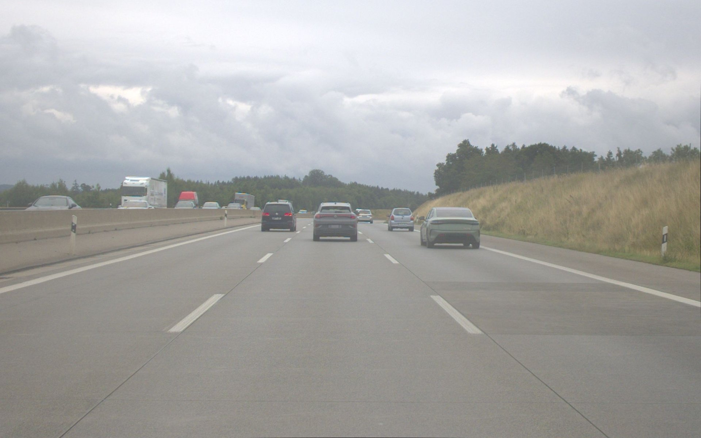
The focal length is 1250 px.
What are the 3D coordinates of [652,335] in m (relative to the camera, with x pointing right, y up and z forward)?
(3.59, -1.42, 14.76)

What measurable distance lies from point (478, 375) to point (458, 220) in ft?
102

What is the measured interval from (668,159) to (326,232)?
21888 millimetres

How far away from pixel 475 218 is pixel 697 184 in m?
15.9

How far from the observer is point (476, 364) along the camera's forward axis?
38.9 feet

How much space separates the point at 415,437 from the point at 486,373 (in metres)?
3.16

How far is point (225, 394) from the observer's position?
9.92 meters

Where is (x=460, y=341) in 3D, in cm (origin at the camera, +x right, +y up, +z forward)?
(125, -140, 1389)

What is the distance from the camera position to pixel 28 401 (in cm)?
953

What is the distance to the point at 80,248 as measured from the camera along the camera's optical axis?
3566cm

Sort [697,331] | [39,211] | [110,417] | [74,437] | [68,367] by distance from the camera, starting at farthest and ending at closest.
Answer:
[39,211] > [697,331] > [68,367] > [110,417] > [74,437]

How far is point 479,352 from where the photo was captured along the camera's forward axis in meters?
12.8

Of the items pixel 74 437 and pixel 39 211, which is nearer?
pixel 74 437

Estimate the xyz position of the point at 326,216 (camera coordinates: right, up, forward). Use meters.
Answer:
(-0.87, -0.08, 49.79)

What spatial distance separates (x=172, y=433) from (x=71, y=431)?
2.27 ft

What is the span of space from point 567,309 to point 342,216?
104 feet

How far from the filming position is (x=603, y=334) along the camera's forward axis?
14.6m

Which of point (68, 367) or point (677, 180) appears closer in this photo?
point (68, 367)

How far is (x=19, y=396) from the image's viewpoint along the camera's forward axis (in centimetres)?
972

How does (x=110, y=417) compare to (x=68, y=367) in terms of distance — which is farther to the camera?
(x=68, y=367)

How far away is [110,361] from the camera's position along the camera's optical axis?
1175 cm

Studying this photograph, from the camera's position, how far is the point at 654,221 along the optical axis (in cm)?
5211

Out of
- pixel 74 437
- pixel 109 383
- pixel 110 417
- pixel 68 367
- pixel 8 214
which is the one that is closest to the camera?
pixel 74 437
